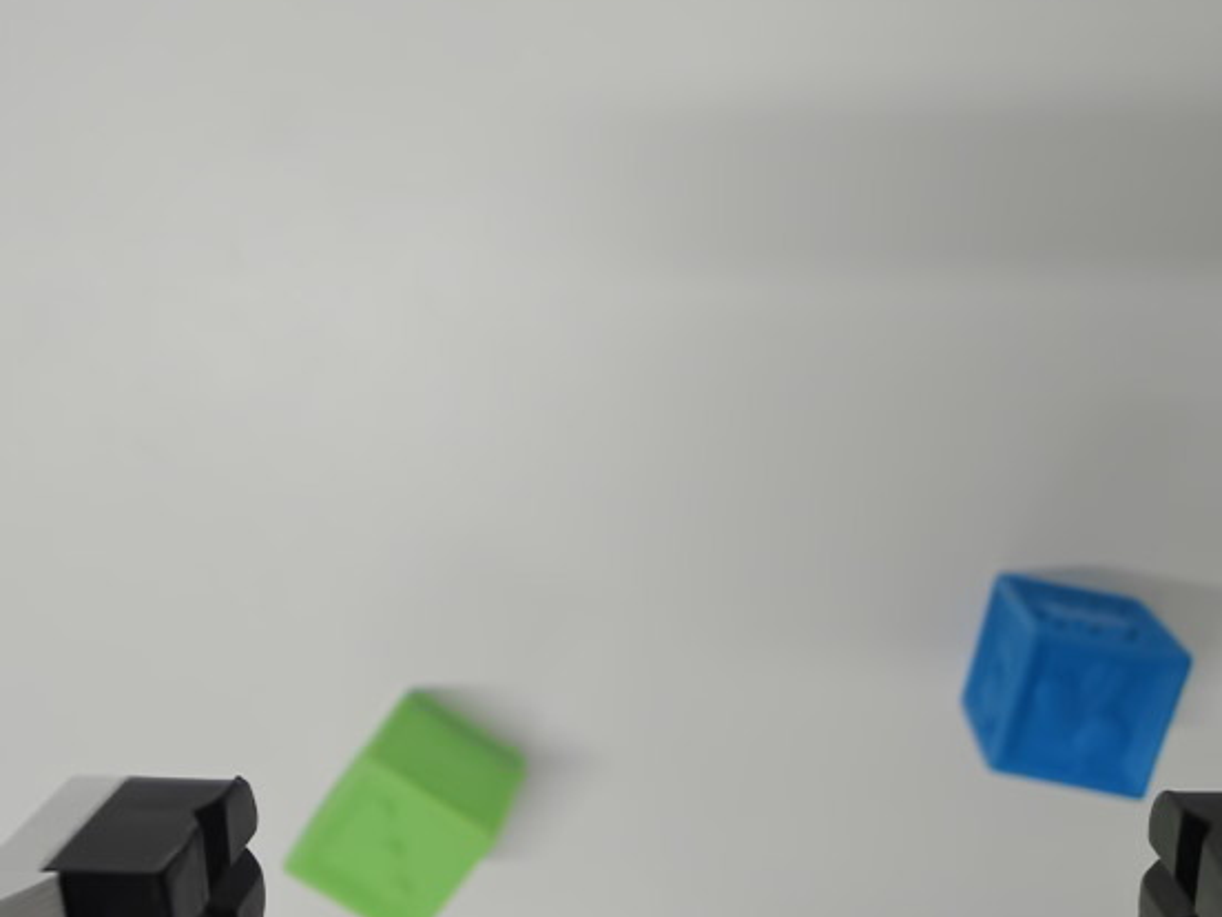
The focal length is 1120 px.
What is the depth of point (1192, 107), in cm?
36.9
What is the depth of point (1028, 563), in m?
0.414
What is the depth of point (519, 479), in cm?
40.8
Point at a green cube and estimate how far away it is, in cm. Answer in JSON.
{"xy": [421, 805], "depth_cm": 38.8}
